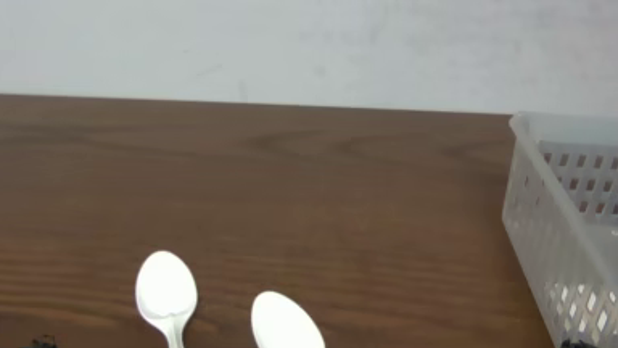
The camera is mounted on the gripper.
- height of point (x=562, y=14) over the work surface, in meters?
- 0.122 m
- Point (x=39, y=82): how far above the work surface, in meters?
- 0.017 m
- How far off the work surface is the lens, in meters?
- 0.247 m
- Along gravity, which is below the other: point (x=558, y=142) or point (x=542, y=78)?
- Point (x=542, y=78)
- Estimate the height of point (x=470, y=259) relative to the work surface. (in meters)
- 0.000 m
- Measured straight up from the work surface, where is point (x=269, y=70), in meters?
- 0.044 m
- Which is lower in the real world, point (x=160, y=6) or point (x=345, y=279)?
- Point (x=345, y=279)
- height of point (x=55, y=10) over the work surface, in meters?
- 0.101 m
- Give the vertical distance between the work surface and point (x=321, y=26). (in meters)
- 0.097 m
